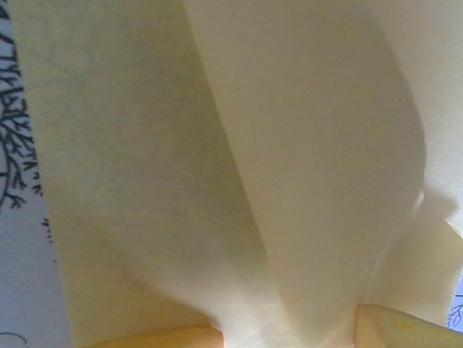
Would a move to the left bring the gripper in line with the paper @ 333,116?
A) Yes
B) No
B) No
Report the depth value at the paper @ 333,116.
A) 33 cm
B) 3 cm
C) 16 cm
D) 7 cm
D) 7 cm
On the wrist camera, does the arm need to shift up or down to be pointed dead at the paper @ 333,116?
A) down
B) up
B) up
